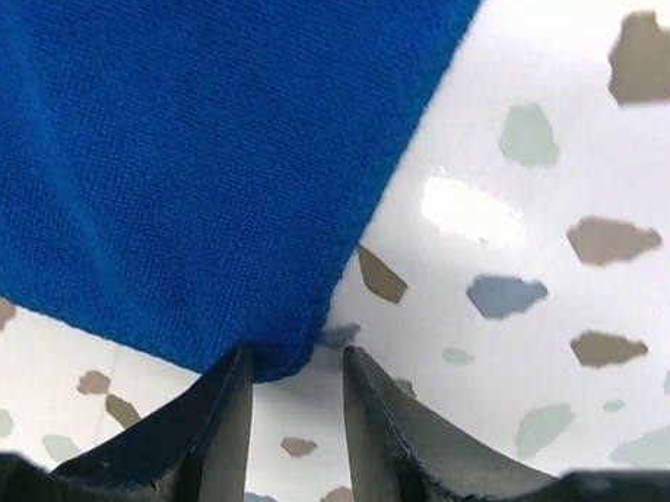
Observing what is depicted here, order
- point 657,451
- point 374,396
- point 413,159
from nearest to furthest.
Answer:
1. point 374,396
2. point 413,159
3. point 657,451

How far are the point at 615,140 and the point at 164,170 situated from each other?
96 mm

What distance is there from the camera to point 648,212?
0.433 feet

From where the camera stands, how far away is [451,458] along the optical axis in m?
0.078

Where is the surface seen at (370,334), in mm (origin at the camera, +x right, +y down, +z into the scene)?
(9, 22, 146)

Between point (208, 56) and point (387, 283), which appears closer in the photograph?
point (208, 56)

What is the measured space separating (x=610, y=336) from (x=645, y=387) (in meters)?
0.021

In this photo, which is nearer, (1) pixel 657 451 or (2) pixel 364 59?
(2) pixel 364 59

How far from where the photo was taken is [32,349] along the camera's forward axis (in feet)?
0.490

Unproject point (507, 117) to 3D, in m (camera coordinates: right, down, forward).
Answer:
(0.035, -0.027, 0.123)

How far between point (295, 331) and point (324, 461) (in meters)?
0.049

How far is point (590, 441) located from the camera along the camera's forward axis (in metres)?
0.162

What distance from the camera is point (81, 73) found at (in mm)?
117

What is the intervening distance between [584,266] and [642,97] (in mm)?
39

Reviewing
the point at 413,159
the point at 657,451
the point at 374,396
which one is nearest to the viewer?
the point at 374,396

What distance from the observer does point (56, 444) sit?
164 mm

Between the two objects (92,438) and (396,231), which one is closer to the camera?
(396,231)

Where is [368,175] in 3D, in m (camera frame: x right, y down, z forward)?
(0.007, -0.016, 0.125)

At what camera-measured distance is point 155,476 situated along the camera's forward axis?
66mm

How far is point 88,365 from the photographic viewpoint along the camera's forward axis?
0.151 metres

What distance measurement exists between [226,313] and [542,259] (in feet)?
0.250

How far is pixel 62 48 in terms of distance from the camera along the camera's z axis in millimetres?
115

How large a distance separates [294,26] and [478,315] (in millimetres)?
79
